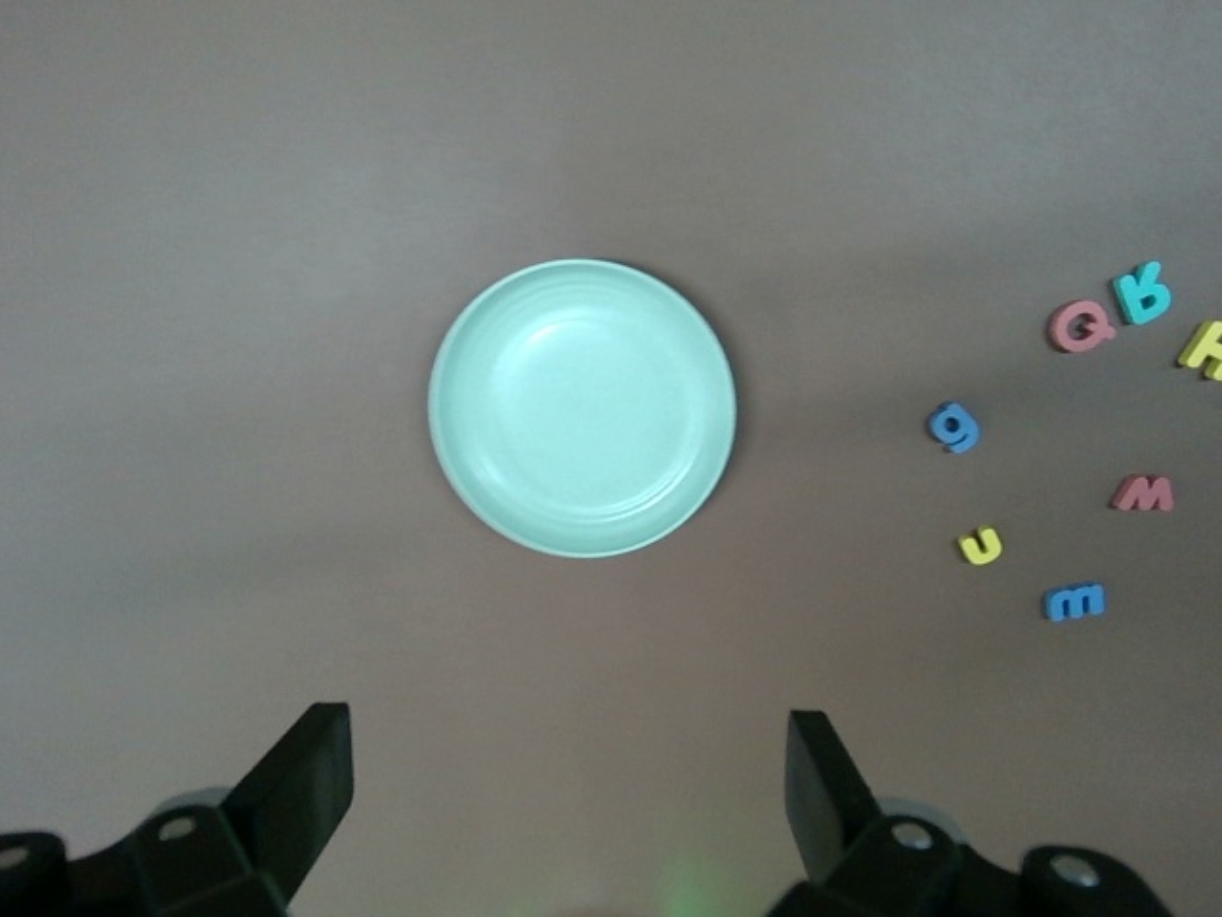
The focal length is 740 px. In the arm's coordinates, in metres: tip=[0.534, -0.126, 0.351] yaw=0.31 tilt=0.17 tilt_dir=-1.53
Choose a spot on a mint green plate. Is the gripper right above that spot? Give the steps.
Mint green plate: at (583, 383)
Going straight down, the gripper lands at: (625, 426)
Offset right in the image ≈ -0.028 m
Offset up in the image ≈ 0.030 m
Image right, in the arm's axes = (cos(yaw), sin(yaw)) = (cos(0.31), sin(0.31)) = (0.952, 0.305)
Image up, in the arm's axes = (-sin(yaw), cos(yaw)) = (-0.305, 0.952)
Move = offset right * image right + offset up * image up = -0.028 * (0.952, 0.305) + 0.030 * (-0.305, 0.952) = (-0.036, 0.020) m
Target = tip + move = (0.534, -0.126) + (-0.036, 0.020) = (0.498, -0.106) m
Length of the move = sqrt((-0.036)^2 + 0.020^2) = 0.041 m
Lined up (within 0.02 m)? 0.041 >= 0.02, so no
